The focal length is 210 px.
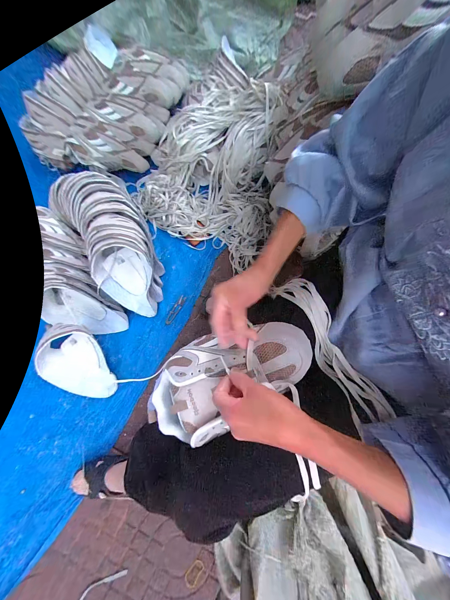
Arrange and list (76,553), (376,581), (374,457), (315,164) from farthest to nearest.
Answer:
(76,553) > (376,581) > (315,164) > (374,457)

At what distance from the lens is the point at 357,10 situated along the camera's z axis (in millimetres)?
303

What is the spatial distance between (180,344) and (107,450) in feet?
1.128

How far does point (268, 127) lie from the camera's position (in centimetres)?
61.4

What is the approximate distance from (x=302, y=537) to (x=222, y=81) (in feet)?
3.899

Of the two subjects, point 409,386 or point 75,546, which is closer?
point 409,386

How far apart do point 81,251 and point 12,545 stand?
774mm

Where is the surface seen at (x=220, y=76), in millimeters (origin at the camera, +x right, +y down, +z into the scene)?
(-13, -683, 645)

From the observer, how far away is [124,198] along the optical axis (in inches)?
22.48

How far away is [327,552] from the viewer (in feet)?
1.398

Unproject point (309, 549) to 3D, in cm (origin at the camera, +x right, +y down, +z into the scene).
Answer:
(17.1, 50.3, 42.5)

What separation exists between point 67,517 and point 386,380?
810mm

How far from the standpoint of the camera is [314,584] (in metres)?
0.415

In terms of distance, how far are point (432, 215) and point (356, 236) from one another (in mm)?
131

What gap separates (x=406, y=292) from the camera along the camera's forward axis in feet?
0.774

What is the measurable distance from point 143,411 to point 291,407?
547 mm

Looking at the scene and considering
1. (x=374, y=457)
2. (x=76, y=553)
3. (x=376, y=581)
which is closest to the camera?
(x=374, y=457)

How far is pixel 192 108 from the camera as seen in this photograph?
2.042 ft

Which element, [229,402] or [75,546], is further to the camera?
[75,546]

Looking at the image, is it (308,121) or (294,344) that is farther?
(308,121)

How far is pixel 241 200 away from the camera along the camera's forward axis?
70.2 cm

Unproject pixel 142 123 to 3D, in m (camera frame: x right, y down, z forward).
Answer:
(-0.250, -0.539, 0.643)

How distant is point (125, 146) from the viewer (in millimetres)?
655
